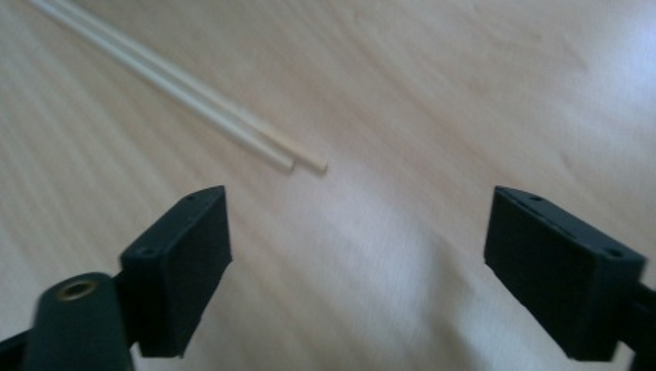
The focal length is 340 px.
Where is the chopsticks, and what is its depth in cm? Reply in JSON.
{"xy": [178, 85], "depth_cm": 15.6}
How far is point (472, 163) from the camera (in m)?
0.136
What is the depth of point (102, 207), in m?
0.132
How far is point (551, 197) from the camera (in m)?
0.129
